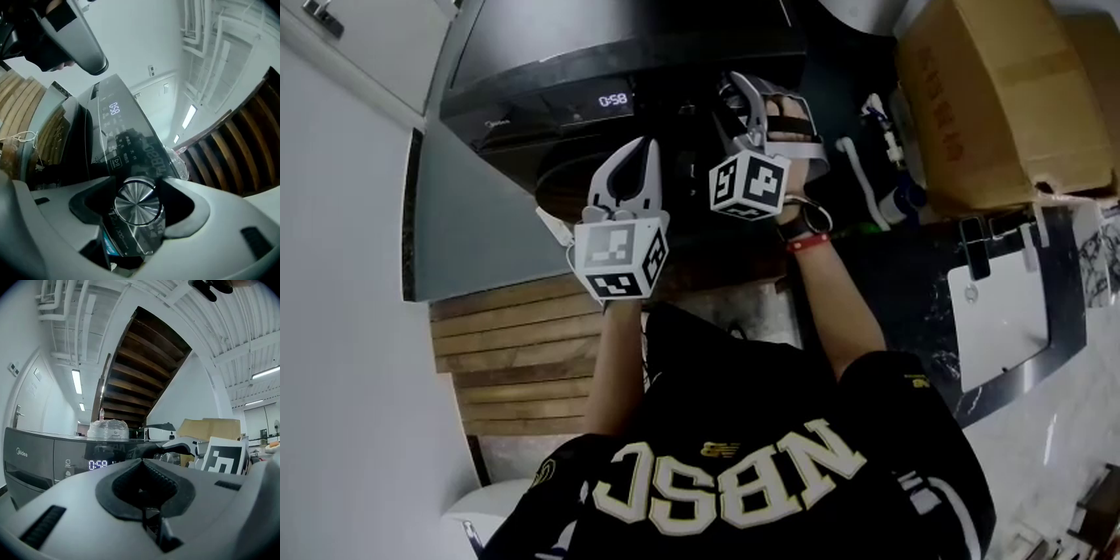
Distance from the spot at 114,154 to the silver dial seen at 135,207? Spell it out.
Eight centimetres.
I need to know: is the spot at 92,88 nearer the camera than the silver dial seen at 135,207 is?
No.
Could you estimate how far the spot at 123,105 is from the camera? Spell it out.
Seventeen centimetres.
Could you figure out which of the spot at 176,69 and the spot at 192,85 is farther away?
The spot at 192,85.
I'd like the distance from the camera to the spot at 125,107. Spell it out.
Seventeen centimetres.
